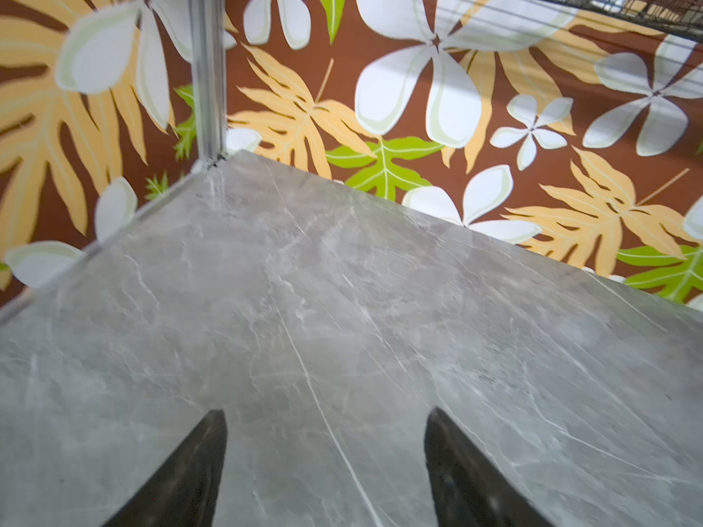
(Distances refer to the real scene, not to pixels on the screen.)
I'd like to know the distance between the point at (117, 459) and the point at (412, 369). A rough figure will do. Answer in a sentence.

The point at (117, 459) and the point at (412, 369) are 248 mm apart.

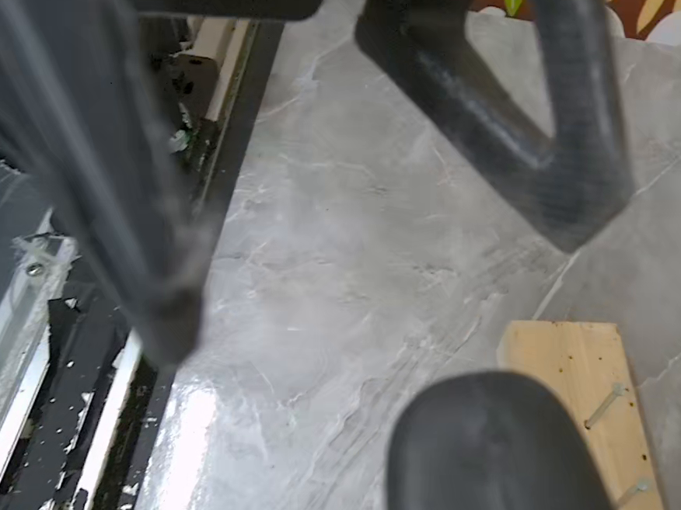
I'd like to know the distance between the point at (380, 400) and the point at (389, 355). A rough figure will do. Answer in a sentence.

The point at (380, 400) and the point at (389, 355) are 32 mm apart.

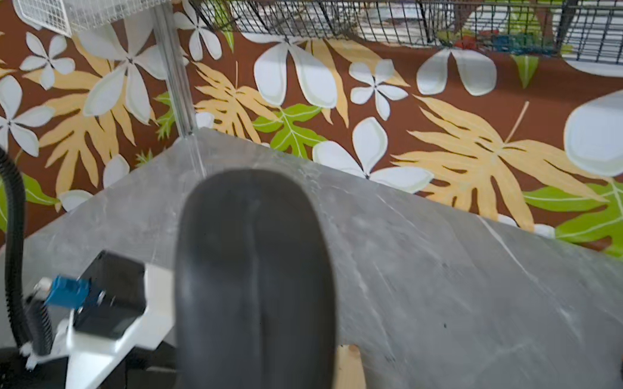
I'd like to know the distance between the point at (546, 217) and the point at (506, 119). A rough figure will do. Answer in a sentence.

The point at (546, 217) and the point at (506, 119) are 147 mm apart.

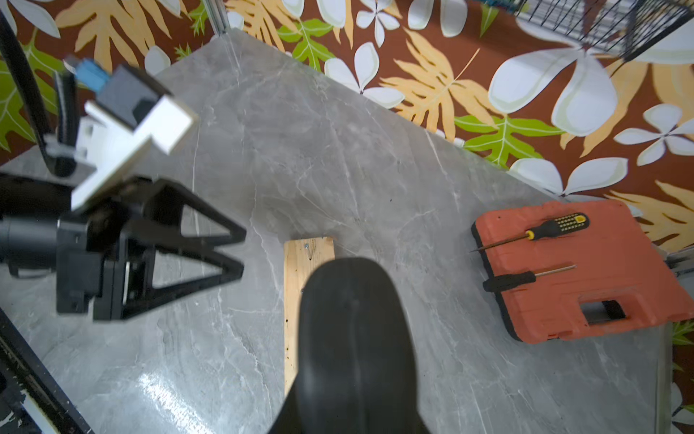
I'd like to know the distance between the point at (336, 195) and the point at (505, 85). A rough figure will do. Answer in a sentence.

The point at (336, 195) and the point at (505, 85) are 359 mm apart.

